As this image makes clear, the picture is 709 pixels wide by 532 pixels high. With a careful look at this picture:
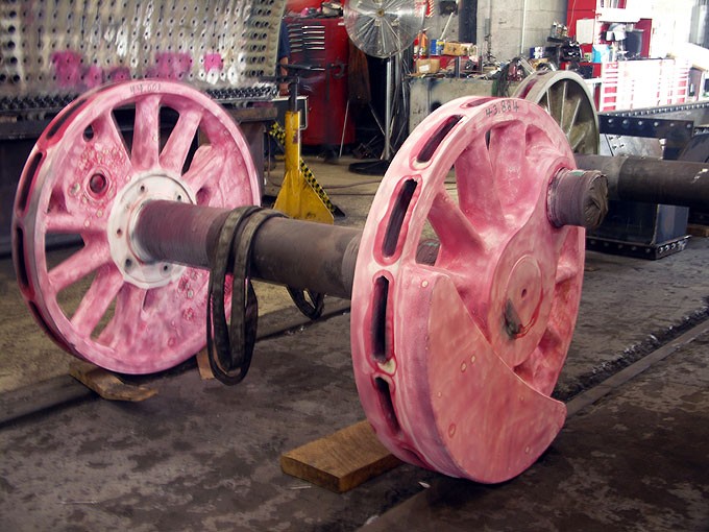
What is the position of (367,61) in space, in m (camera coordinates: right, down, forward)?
(0.14, -2.18, 8.46)

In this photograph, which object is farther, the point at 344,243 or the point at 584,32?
the point at 584,32

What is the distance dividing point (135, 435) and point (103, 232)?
2.17ft

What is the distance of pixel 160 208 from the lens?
2.59m

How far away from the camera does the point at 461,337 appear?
5.69 ft

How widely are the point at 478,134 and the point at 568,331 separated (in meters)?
0.89

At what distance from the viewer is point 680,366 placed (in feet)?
9.53

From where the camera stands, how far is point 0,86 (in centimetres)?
344

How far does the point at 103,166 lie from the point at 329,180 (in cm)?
501

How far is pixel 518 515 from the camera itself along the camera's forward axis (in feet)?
6.37

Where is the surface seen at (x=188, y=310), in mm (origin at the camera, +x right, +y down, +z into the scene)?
(-598, 159, 2865)

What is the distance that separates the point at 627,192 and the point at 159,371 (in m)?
2.00

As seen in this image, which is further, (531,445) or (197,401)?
(197,401)

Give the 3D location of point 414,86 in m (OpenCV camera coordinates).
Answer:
(0.60, -1.80, 7.98)

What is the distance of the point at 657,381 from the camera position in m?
2.78

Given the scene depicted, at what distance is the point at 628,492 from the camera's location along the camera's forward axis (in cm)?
205

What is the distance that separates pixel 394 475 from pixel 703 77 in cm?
692

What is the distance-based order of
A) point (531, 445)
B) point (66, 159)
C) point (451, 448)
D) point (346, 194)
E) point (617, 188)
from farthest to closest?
point (346, 194) > point (617, 188) > point (66, 159) > point (531, 445) > point (451, 448)

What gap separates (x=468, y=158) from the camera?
6.31ft

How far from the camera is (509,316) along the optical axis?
196 centimetres

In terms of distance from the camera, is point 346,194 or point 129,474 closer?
point 129,474

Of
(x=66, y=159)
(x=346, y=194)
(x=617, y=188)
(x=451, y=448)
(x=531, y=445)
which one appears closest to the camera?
(x=451, y=448)

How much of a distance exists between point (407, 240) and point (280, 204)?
134 inches
